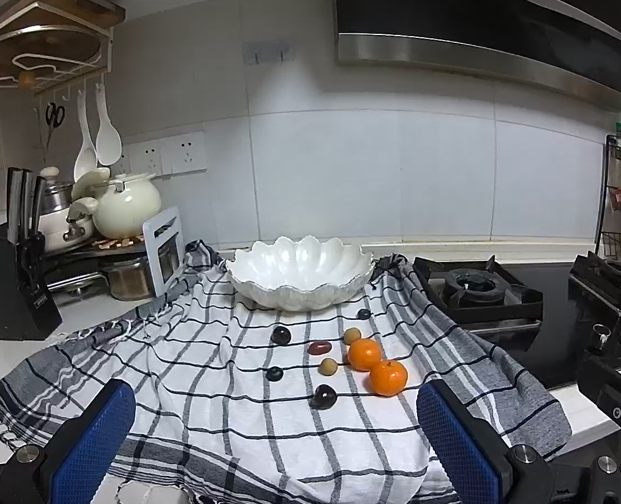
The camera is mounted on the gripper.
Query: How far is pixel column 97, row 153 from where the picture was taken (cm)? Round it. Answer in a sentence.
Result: Relative to the camera, pixel column 97, row 153 sits at a depth of 62 cm.
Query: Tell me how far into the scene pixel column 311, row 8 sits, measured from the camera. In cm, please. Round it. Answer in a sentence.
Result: The estimated depth of pixel column 311, row 8 from the camera is 63 cm.
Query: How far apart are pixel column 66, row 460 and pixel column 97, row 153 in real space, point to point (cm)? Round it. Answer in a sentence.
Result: Between pixel column 66, row 460 and pixel column 97, row 153, the distance is 74 cm.
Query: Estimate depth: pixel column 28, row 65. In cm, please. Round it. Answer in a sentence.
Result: From where the picture was taken, pixel column 28, row 65 is about 40 cm away.
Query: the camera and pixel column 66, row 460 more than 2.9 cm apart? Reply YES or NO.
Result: YES.
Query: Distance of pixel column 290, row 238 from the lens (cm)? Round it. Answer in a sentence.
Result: The z-distance from the camera to pixel column 290, row 238 is 81 cm.
